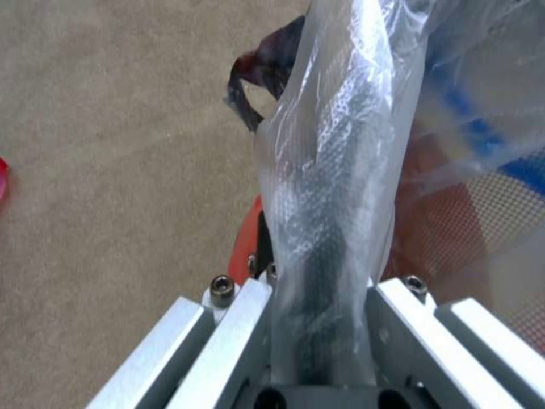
**Question:** How far do you reckon the spot at [432, 228] is from the spot at [335, 170]? Use cm. No need to be exact.
**Answer:** 16

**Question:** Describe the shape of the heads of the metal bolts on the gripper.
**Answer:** The bolt heads are round with a recessed socket in the middle.

**Question:** Which is nearer to the camera, would you say: the spot at [432, 228] or the spot at [335, 170]?
**Answer:** spot at [335, 170]

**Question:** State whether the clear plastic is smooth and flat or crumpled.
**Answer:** crumpled and bunched up

**Question:** What depth would a depth sensor at the camera report for the spot at [437, 157]? Use cm. No need to be exact.
**Answer:** 18

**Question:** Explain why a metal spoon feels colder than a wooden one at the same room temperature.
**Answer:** Metal conducts heat away from your hand faster than wood does.

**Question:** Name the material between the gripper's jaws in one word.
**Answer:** Plastic

**Question:** How far is it from the spot at [535, 168] over to the spot at [507, 95]? Use cm. No need to be exact.
**Answer:** 5

